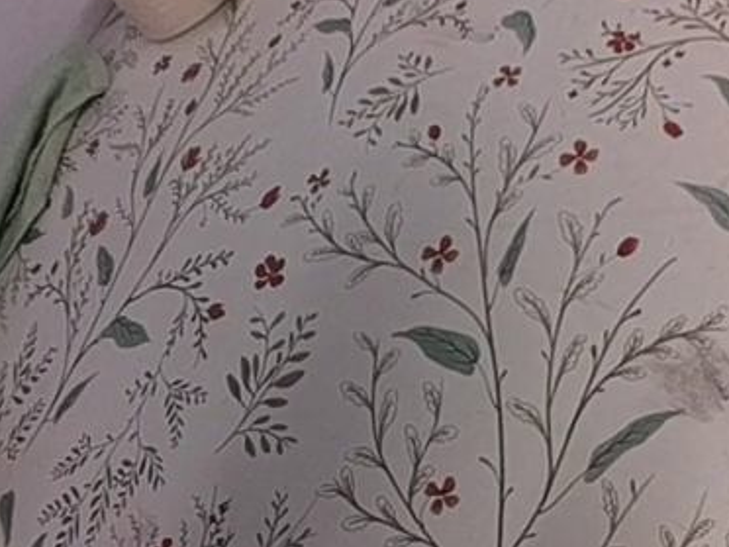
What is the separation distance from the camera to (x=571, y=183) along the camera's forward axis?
0.750ft

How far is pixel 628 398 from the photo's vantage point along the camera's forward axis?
0.188m

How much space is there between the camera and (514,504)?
0.631 feet

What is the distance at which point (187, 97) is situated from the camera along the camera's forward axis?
0.380 m

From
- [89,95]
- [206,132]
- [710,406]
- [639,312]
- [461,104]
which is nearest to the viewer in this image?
[710,406]

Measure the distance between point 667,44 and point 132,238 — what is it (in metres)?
0.278

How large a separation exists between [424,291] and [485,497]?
78 millimetres

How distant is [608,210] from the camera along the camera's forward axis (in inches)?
8.53

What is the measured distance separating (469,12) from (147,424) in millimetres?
237

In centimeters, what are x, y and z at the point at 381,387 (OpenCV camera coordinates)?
(0.6, 4.0, 23.4)

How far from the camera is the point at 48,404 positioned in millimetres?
333

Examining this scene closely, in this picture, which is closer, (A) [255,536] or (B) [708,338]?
(B) [708,338]

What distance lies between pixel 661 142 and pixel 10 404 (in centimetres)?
36.4

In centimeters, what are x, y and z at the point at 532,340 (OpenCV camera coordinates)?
(5.4, 2.2, 21.2)

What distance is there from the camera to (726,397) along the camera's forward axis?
6.79 inches

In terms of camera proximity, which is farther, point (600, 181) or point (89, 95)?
point (89, 95)

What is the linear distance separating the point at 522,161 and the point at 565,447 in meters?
0.108

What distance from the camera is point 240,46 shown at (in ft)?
1.234

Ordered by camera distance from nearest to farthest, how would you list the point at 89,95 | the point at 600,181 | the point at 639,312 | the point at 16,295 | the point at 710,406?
1. the point at 710,406
2. the point at 639,312
3. the point at 600,181
4. the point at 16,295
5. the point at 89,95

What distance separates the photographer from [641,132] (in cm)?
22.2

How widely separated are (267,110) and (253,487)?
18.6cm

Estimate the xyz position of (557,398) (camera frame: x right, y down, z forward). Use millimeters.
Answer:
(60, 39, 199)

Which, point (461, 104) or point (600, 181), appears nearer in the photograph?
point (600, 181)
